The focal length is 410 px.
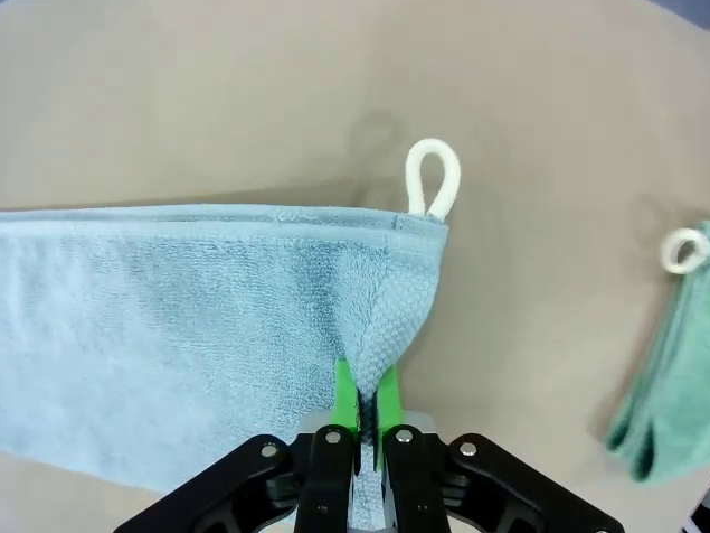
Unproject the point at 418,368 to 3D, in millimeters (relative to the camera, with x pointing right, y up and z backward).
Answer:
(32, -52, -199)

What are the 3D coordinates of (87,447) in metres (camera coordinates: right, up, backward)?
(-0.161, -0.108, -0.189)

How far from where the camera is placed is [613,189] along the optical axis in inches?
6.95

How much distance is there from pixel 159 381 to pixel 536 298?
0.629 feet

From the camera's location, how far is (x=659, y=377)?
0.630 ft

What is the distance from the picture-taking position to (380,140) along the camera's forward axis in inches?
6.60

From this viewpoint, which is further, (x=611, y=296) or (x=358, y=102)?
(x=611, y=296)

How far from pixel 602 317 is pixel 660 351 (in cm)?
5.3

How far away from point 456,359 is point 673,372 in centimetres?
14.5

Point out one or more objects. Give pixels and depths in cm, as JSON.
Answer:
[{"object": "cloth", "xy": [384, 332], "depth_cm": 12.9}]

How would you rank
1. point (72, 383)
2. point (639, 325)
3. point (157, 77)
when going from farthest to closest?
1. point (639, 325)
2. point (72, 383)
3. point (157, 77)

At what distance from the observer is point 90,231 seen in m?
0.16

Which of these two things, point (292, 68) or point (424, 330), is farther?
point (424, 330)

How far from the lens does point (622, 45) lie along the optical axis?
15.5 cm

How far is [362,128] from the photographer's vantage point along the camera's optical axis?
166mm

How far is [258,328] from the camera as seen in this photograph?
0.546 ft

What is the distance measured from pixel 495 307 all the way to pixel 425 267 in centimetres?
7.8

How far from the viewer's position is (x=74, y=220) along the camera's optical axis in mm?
163
